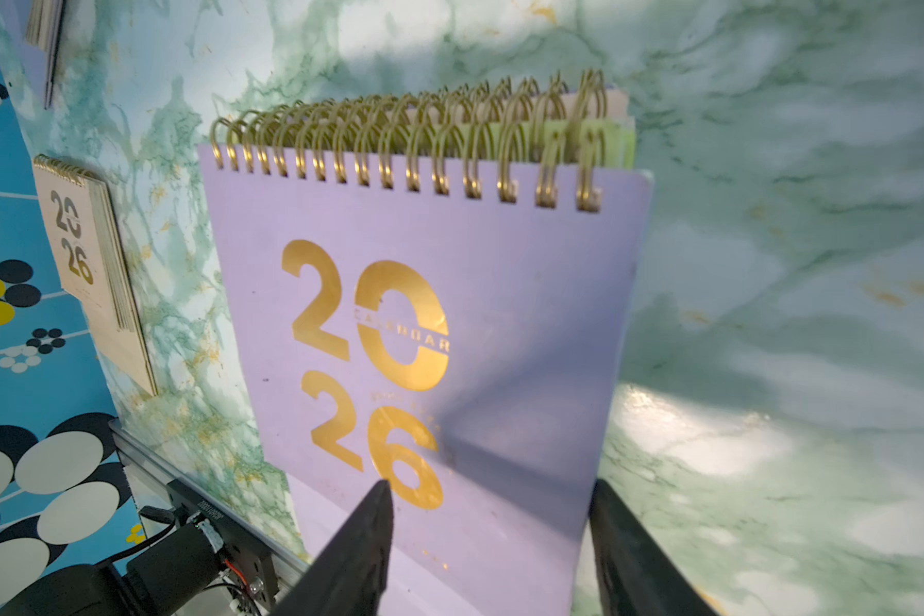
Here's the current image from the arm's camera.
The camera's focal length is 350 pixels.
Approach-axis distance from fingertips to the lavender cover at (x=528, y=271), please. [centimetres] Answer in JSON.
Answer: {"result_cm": 0.8}
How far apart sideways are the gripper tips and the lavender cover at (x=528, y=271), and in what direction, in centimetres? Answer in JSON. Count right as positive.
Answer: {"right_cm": 1.0}
